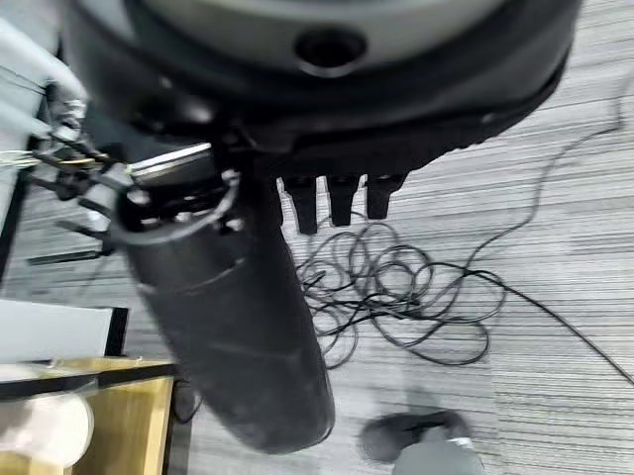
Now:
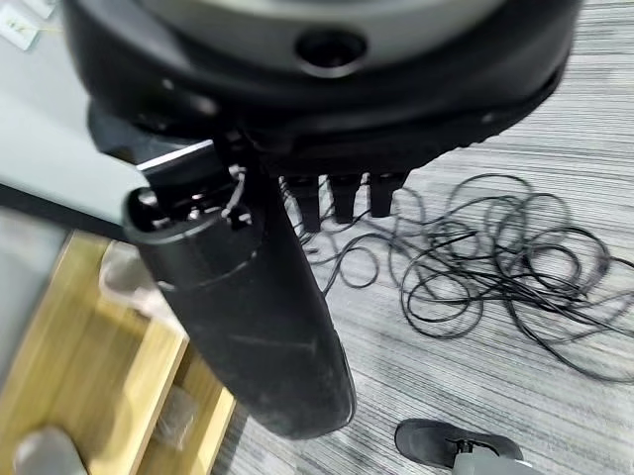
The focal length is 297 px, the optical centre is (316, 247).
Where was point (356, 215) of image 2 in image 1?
hidden
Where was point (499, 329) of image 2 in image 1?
[373, 344]
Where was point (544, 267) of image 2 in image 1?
[390, 282]
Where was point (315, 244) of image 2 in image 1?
hidden
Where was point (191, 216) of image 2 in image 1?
moved
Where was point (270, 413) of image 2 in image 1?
on the gripper
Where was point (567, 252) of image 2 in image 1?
[402, 265]
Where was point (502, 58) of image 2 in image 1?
on the gripper
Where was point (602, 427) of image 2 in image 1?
[467, 405]
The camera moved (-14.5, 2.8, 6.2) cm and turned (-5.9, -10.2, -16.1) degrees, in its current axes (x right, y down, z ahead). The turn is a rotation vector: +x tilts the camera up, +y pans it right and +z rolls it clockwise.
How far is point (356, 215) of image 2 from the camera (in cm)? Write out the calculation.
Match in image 1: hidden, so can't triangulate
Estimated depth ~ 65.1 cm
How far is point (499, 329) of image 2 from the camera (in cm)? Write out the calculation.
Match in image 1: (373, 344)
Lens distortion: small
Corrected for the turn = (373, 344) rotated by (5.9, 10.2, 16.1) degrees = (401, 334)
Parallax in x = 401 - 499 = -98 px
Pixels from centre = 401 - 316 = 85 px
Depth = (focal length * move right - pixels from centre * move ahead) / parallax = (297 * (-14.5) - 85 * 6.2) / (-98) = (-4306.5 - 527) / (-98) = -4833.5 / (-98) = 49.3 cm
